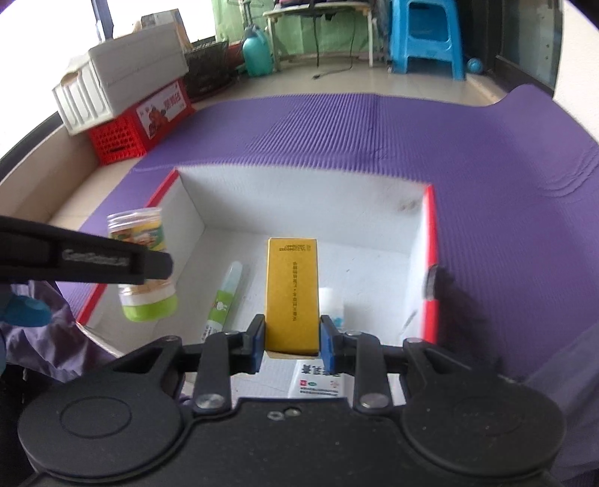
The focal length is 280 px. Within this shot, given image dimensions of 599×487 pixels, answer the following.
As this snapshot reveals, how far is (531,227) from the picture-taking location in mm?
316

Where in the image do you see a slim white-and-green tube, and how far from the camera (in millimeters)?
[225, 295], 289 millimeters

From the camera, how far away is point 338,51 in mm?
1190

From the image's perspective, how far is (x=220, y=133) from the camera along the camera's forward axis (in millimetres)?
662

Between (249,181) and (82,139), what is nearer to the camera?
(249,181)

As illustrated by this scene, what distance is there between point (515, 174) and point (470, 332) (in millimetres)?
392

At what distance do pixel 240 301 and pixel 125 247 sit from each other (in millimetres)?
205

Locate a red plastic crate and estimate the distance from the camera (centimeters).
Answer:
(124, 138), 66.5 centimeters

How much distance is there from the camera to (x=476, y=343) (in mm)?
217

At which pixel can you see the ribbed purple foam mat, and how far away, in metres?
(337, 128), 0.584 metres

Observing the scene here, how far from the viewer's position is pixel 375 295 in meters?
0.28

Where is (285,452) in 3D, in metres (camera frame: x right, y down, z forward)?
(-0.001, 0.037, 0.042)

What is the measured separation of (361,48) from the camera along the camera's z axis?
1109mm

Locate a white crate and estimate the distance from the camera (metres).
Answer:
(113, 86), 0.522 metres

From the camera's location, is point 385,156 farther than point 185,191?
Yes

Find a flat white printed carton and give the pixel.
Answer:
[322,377]

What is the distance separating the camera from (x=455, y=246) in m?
0.32

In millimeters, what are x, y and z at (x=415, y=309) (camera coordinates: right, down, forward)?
(94, 43, 199)

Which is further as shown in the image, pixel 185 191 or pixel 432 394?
pixel 185 191

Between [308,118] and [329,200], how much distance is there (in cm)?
46.5

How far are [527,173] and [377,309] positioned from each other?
0.47 m

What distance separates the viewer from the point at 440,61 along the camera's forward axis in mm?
963
